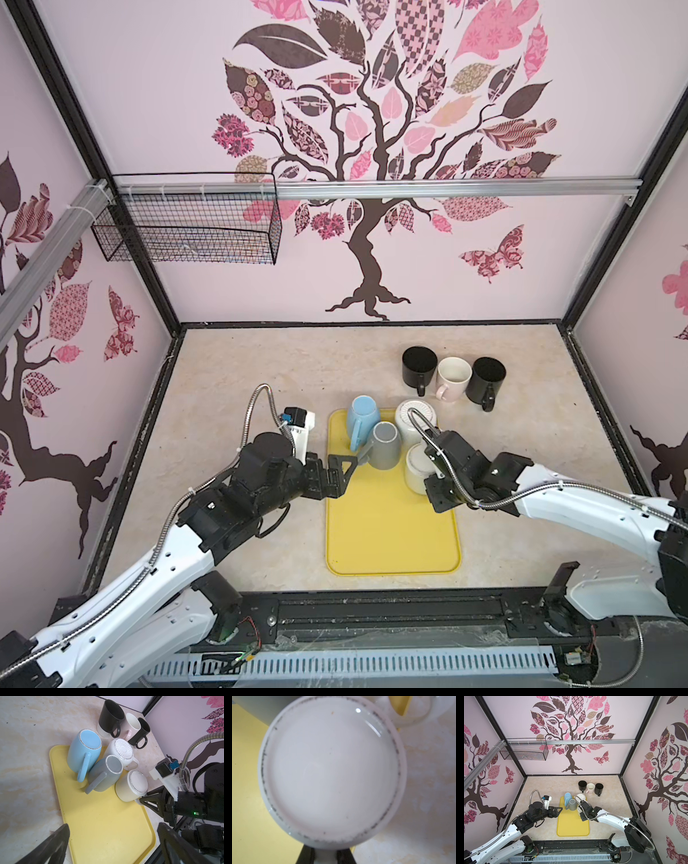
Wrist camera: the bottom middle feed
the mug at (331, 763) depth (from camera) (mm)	60
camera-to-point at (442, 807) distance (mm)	166
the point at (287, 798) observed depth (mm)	58
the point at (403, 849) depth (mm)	166
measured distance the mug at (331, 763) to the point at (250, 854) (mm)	175
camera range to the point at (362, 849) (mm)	161
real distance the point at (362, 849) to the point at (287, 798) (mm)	136
